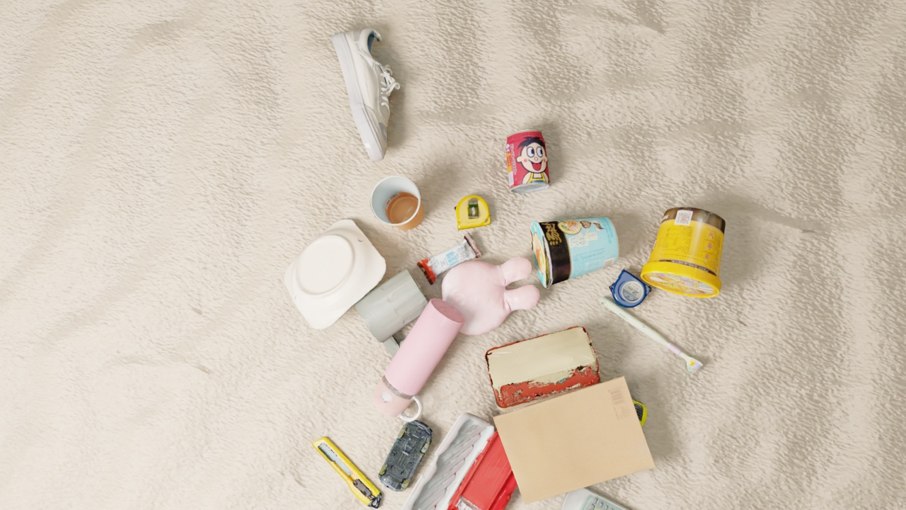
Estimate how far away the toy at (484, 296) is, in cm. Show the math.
Edges: (441, 295), (539, 295)
Actual size across the view ~ 16.1 cm
Size in pixels = 539 - 441 = 98 px
Focal length ~ 650 px
Depth = focal length * actual size / size in pixels = 650 * 16.1 / 98 = 106.8 cm
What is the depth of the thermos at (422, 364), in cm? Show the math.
Edges: (451, 305), (383, 411)
Actual size across the view ~ 20.1 cm
Size in pixels = sqrt((451 - 383)**2 + (411 - 305)**2) = 126 px
Depth = focal length * actual size / size in pixels = 650 * 20.1 / 126 = 103.7 cm
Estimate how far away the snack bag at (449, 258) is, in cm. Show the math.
Edges: (424, 273), (476, 243)
Actual size across the view ~ 10.0 cm
Size in pixels = sqrt((476 - 424)**2 + (273 - 243)**2) = 60 px
Depth = focal length * actual size / size in pixels = 650 * 10.0 / 60 = 108.3 cm
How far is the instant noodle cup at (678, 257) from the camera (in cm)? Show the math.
Edges: (683, 207), (683, 295)
Actual size across the view ~ 13.8 cm
Size in pixels = 295 - 207 = 88 px
Depth = focal length * actual size / size in pixels = 650 * 13.8 / 88 = 101.9 cm
